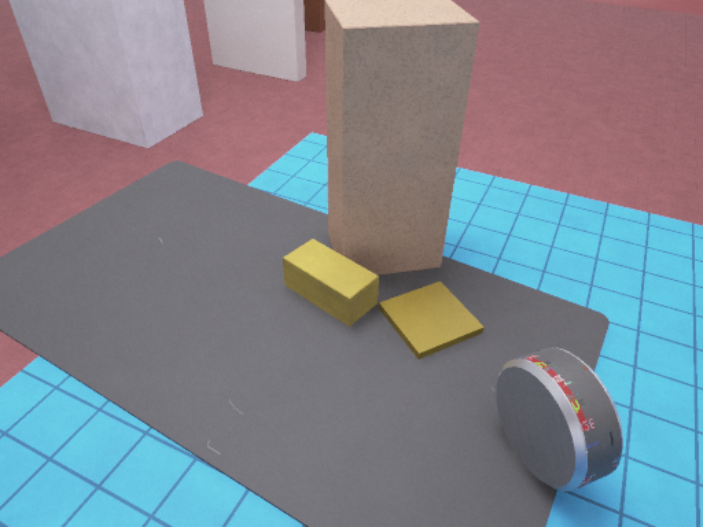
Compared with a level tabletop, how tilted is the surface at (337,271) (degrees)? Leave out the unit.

0

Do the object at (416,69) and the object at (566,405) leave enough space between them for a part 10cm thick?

Yes.

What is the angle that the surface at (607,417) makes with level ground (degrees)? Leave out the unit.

40

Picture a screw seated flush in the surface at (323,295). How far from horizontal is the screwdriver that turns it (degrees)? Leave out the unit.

0

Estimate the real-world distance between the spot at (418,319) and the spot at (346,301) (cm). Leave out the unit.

7

